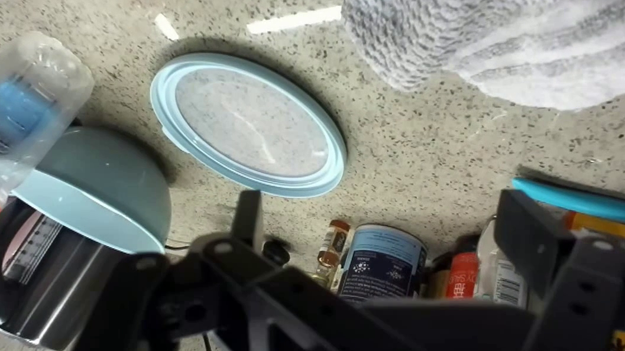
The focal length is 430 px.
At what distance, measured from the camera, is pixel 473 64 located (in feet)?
0.842

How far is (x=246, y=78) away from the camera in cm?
33.8

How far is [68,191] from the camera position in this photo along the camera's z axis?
21.17 inches

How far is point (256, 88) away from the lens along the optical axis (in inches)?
13.61

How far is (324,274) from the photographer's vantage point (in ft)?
1.648

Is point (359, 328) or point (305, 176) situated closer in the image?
point (359, 328)

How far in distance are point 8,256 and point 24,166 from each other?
0.852 feet

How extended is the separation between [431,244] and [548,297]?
1.320ft

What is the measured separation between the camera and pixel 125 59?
377 millimetres

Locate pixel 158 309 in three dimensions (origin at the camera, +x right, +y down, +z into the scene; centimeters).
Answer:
(-3.6, 3.1, 10.1)

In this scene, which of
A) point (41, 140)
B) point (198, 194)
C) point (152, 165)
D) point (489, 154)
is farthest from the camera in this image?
point (198, 194)

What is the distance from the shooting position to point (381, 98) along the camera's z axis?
311 mm

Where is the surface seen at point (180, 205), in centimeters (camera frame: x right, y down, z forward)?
(-20.4, 4.7, 66.5)

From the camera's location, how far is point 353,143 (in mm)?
370

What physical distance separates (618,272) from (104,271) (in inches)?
26.04

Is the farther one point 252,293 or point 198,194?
point 198,194

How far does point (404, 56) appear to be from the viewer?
26.7 centimetres

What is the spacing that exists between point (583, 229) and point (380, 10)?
233 mm

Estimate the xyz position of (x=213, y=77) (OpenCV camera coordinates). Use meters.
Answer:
(-0.082, -0.081, 0.353)

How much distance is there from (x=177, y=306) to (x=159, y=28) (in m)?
0.274

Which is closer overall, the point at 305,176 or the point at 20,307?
the point at 305,176

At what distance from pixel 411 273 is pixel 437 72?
256mm

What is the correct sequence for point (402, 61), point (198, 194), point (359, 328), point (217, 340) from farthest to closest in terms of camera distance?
point (198, 194) → point (402, 61) → point (217, 340) → point (359, 328)
